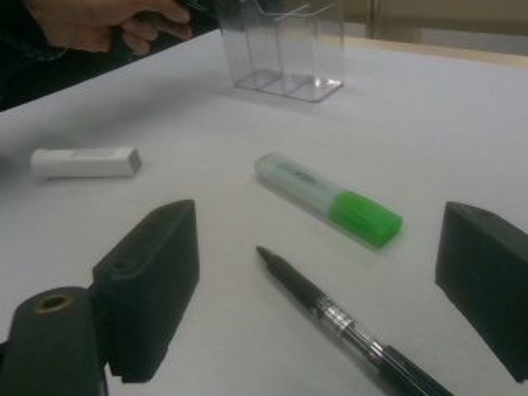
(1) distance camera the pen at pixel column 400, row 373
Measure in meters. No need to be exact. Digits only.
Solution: 0.15
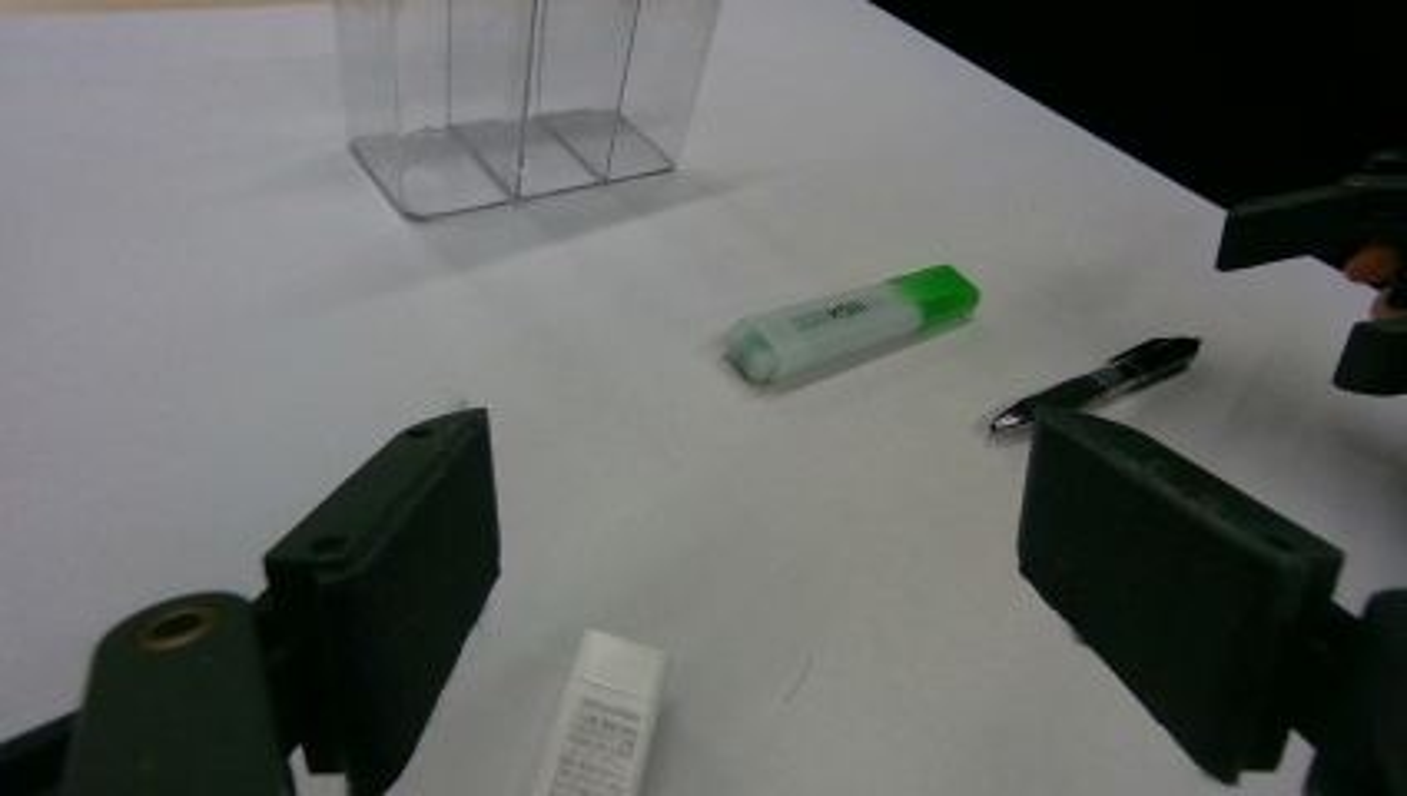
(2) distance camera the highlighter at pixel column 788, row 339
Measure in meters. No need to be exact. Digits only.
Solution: 0.24
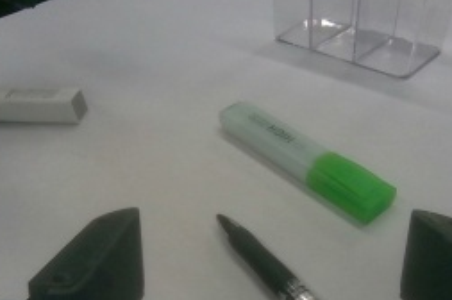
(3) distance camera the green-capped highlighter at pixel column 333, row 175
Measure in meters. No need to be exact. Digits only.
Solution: 0.20
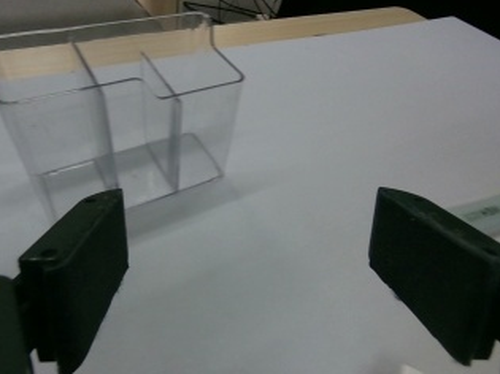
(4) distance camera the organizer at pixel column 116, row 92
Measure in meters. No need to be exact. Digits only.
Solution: 0.18
